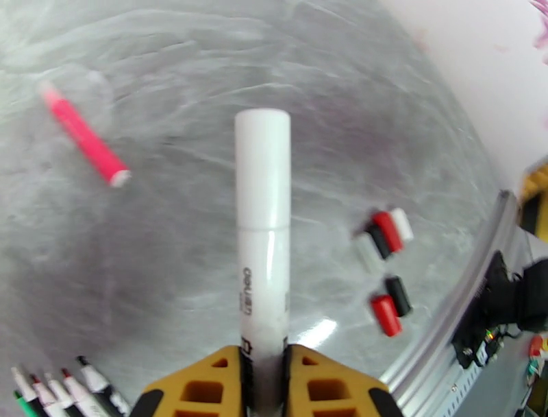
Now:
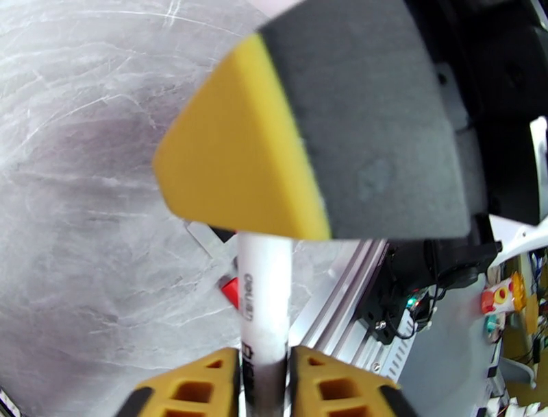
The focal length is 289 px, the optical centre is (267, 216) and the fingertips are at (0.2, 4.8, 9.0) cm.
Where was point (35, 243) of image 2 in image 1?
[192, 234]
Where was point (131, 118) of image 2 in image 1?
[302, 114]
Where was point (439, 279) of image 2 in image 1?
[522, 320]
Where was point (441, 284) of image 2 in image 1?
[521, 325]
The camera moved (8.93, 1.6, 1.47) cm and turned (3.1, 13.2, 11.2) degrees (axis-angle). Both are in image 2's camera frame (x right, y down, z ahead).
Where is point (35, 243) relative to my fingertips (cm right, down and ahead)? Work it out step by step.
Same point in image 1: (192, 234)
Lens distortion: too large to triangulate
Depth by eye ≈ 16.5 cm
Right of the camera ≈ -18.2 cm
Down from the camera ≈ 2.1 cm
From the fingertips = (right, down, depth) - fingertips = (-18.2, 2.1, 16.5) - (0.2, 4.8, 9.0) = (-18.4, -2.7, 7.5) cm
Between the fingers? no
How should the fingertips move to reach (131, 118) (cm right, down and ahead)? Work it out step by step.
Same point in image 1: (302, 114)
Lens distortion: too large to triangulate
Depth by eye ≈ 24.7 cm
Right of the camera ≈ -13.4 cm
Down from the camera ≈ -9.6 cm
From the fingertips = (right, down, depth) - fingertips = (-13.4, -9.6, 24.7) - (0.2, 4.8, 9.0) = (-13.6, -14.4, 15.7) cm
Between the fingers? no
